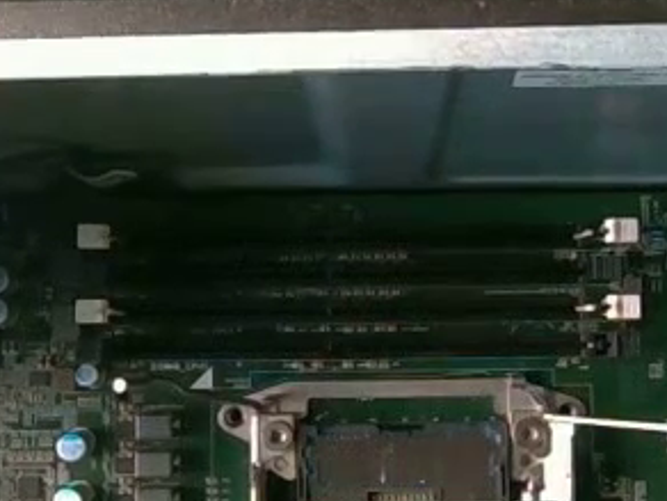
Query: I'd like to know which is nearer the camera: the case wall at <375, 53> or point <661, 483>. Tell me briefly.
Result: Going with the case wall at <375, 53>.
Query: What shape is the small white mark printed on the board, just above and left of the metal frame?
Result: It is a triangle.
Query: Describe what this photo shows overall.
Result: The photo looks down into a computer, where a green circuit board sits beside a dark, shiny panel with a pale metal edge. Long black memory slots run across the board, some with white clips at their ends. Below them is a processor socket in a metal frame, with small round capacitors off to the left.
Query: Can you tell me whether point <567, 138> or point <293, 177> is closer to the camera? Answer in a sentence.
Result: It's point <567, 138>.
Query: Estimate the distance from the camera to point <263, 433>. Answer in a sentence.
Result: It's about 25.0 cm away.
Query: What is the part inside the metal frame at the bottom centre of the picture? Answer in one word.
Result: Socket
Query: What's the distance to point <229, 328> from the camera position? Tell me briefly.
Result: Depth: 25.8 cm.
